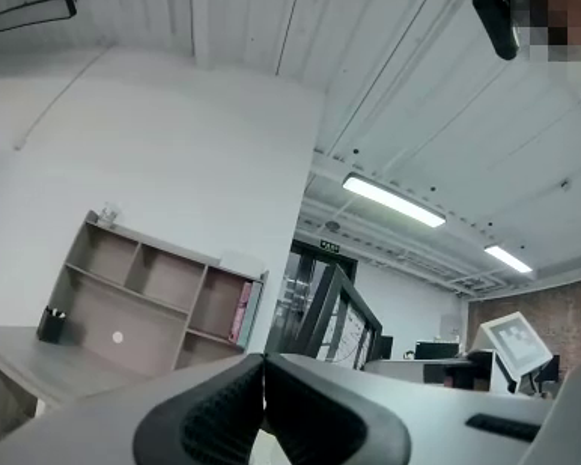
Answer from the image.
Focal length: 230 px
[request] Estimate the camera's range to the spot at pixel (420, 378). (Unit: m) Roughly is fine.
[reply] 0.17 m.
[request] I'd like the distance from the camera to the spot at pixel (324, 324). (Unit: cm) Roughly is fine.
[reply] 17 cm.
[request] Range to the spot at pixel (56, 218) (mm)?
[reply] 228 mm.
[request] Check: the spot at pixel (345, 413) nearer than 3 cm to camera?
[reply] No.
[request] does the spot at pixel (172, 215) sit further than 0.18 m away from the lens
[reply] Yes.
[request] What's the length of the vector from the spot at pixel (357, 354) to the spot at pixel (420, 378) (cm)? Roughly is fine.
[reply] 6 cm.
